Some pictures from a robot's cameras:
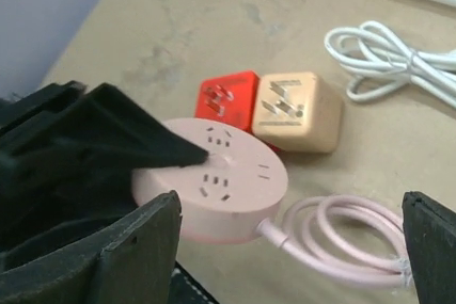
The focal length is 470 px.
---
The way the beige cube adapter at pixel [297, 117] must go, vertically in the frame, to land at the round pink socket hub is down.
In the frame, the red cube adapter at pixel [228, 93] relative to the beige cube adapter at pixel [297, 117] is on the left.
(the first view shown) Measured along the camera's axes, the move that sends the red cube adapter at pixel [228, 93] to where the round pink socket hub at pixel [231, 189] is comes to 2cm to the right, 7cm down and 13cm back.
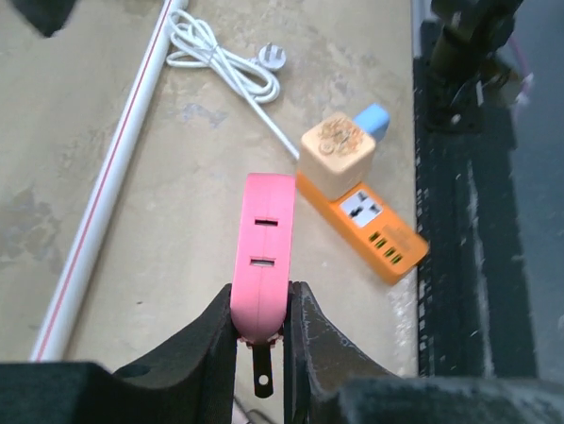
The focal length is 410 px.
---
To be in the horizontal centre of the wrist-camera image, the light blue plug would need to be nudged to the left.
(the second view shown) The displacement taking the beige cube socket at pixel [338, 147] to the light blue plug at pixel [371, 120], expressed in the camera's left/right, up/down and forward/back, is 4cm to the right, 3cm up and 3cm forward.
